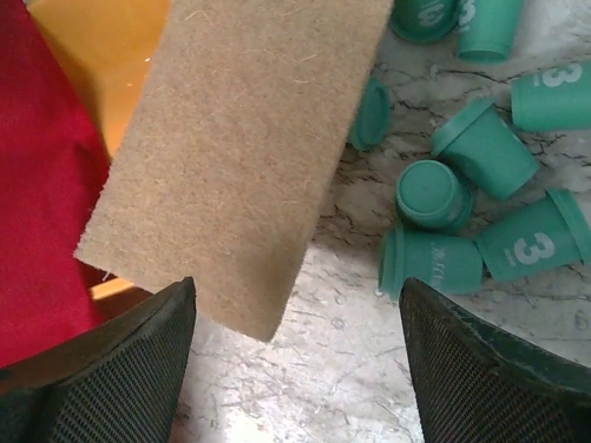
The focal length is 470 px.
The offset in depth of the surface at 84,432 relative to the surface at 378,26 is -3.8 inches.
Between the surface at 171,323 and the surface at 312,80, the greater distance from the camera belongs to the surface at 312,80.
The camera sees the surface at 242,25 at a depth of 7.6 inches.
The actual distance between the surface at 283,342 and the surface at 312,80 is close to 5.4 inches.
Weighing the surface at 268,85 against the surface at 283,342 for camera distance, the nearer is the surface at 268,85.
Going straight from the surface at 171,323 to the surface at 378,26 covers 5.0 inches.
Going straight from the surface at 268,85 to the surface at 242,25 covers 1.2 inches.
